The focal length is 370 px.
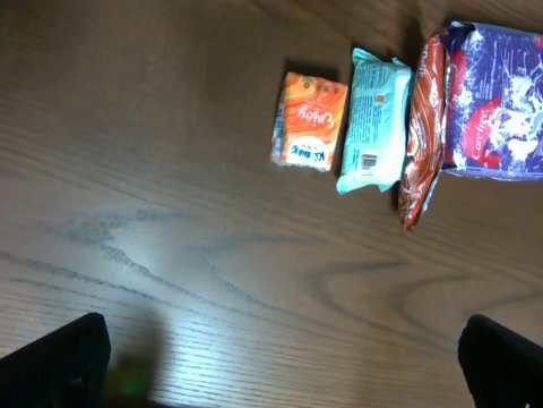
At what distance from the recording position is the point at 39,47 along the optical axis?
28.7 cm

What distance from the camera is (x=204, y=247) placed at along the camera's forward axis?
13.20 inches

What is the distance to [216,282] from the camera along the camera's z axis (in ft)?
1.124

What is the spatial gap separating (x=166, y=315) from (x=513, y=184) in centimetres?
38.2

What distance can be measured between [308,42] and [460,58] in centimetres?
13.0

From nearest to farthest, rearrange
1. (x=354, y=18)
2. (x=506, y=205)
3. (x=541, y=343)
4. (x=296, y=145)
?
1. (x=296, y=145)
2. (x=354, y=18)
3. (x=506, y=205)
4. (x=541, y=343)

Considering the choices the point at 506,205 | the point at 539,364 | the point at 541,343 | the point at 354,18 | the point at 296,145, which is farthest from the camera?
the point at 541,343

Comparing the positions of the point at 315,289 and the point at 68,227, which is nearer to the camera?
the point at 68,227

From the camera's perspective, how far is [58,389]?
0.258 feet

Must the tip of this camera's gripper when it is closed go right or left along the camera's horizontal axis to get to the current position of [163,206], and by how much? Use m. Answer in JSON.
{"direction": "left", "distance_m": 0.096}

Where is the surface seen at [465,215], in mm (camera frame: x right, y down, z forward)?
(206, 13, 382)

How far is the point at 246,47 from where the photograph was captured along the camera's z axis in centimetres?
31.6

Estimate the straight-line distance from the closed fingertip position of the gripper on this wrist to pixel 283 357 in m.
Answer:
0.298

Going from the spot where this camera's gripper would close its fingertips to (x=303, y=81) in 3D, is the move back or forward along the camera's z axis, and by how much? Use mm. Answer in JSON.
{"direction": "forward", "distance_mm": 205}

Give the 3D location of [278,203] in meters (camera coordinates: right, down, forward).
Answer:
(0.007, 0.000, 0.342)

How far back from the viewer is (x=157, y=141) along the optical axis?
314 millimetres

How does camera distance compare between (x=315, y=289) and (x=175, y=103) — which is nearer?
(x=175, y=103)

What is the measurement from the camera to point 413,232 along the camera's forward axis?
37.4 cm

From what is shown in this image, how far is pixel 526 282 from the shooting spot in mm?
412

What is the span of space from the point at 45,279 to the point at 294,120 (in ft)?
0.813

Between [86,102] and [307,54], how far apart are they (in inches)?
7.47

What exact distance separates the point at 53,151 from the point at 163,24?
0.445ft

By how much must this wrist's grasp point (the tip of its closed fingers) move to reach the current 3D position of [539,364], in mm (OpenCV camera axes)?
(48, -4, -29)

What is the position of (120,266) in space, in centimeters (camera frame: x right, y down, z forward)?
(-13.2, 5.5, 32.4)

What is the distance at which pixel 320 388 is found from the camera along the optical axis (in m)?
0.382

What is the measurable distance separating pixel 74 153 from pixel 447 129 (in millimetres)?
312

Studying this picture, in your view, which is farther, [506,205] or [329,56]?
[506,205]
